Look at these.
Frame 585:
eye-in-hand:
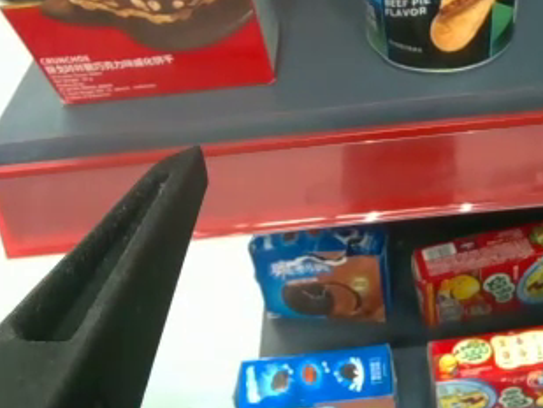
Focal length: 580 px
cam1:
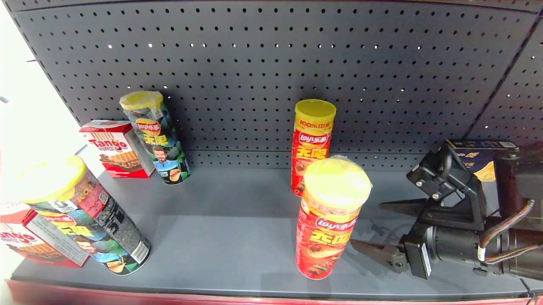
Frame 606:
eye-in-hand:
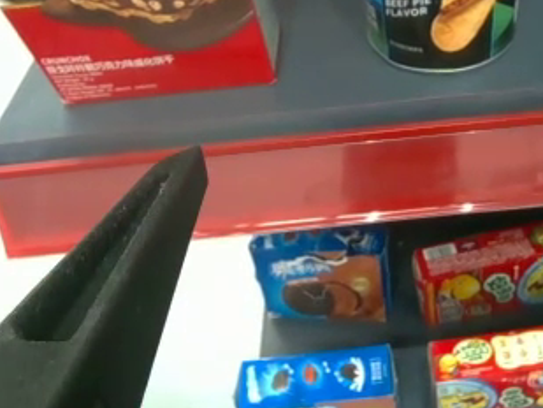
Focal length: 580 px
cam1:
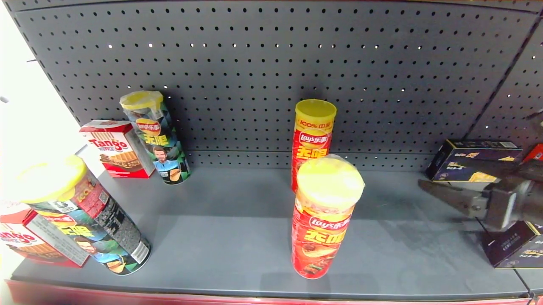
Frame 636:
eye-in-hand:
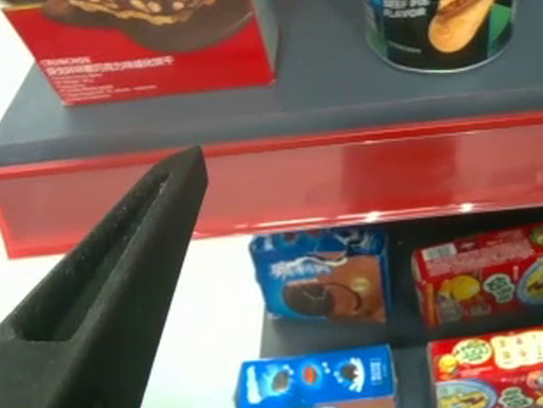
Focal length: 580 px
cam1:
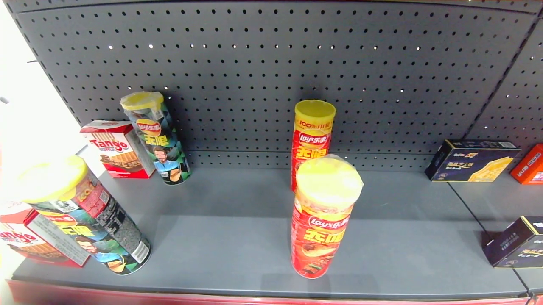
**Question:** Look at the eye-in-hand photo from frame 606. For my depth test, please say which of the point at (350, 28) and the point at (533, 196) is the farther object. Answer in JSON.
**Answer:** {"result": "point at (350, 28)"}

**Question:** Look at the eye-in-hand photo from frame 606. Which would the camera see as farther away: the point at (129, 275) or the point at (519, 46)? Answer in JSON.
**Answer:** {"result": "point at (519, 46)"}

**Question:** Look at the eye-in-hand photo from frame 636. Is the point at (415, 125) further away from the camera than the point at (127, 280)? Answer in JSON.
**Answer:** {"result": true}

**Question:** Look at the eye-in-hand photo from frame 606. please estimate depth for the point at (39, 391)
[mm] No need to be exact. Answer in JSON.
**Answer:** {"result_mm": 77}

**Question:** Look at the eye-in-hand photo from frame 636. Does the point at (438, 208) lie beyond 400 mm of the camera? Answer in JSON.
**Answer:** {"result": false}

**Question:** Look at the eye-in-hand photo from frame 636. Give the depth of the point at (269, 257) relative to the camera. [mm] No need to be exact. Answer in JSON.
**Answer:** {"result_mm": 568}

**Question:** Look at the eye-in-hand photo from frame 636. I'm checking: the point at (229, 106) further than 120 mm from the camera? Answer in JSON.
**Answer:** {"result": true}

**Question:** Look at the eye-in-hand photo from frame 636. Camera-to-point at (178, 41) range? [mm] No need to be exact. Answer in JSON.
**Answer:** {"result_mm": 241}

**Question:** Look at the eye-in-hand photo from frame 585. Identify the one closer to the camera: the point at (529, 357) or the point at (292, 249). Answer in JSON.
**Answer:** {"result": "point at (529, 357)"}

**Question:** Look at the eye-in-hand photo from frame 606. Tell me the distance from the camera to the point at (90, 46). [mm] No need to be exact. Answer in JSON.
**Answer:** {"result_mm": 247}

